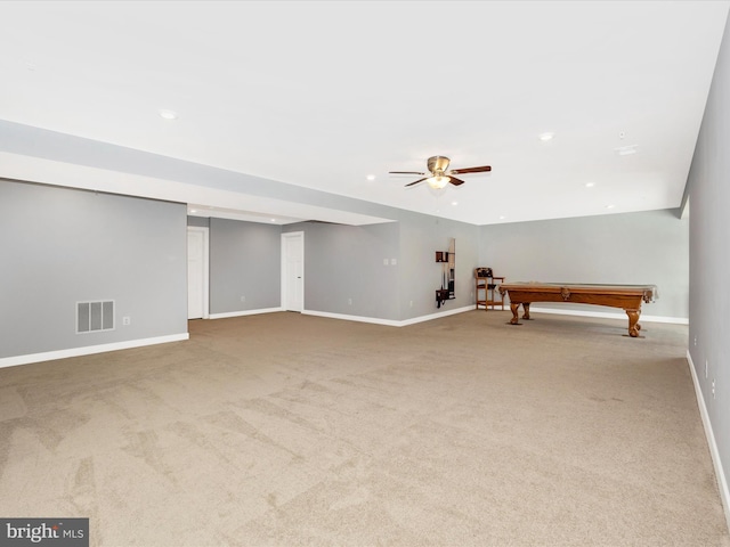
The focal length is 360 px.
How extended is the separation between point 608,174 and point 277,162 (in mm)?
4217

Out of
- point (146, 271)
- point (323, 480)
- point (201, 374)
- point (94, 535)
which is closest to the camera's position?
point (94, 535)

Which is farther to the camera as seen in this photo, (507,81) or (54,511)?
(507,81)

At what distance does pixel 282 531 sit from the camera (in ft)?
5.31

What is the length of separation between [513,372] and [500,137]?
8.30ft

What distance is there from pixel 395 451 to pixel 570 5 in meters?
2.58

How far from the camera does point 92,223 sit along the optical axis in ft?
16.2

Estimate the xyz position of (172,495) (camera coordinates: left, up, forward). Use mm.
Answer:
(997, -1151, 1870)

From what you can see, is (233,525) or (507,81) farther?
(507,81)

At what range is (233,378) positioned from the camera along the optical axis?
12.6ft

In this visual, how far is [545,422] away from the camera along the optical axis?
276 centimetres

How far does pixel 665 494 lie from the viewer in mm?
1887

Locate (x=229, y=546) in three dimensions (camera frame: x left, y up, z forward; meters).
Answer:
(0.57, -1.16, 1.53)

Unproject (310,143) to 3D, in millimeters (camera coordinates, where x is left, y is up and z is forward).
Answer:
(521, 1255, 3465)

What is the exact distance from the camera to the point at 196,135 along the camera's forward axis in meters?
3.26

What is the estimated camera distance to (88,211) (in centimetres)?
491

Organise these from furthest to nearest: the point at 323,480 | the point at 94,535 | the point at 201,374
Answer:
the point at 201,374 → the point at 323,480 → the point at 94,535

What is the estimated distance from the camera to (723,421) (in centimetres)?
190

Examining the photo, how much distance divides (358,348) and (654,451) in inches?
139

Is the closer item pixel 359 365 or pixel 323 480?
pixel 323 480

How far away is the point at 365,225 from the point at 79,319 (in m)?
5.05

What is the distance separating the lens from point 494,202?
21.6 ft

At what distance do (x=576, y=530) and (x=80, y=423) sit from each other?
330cm
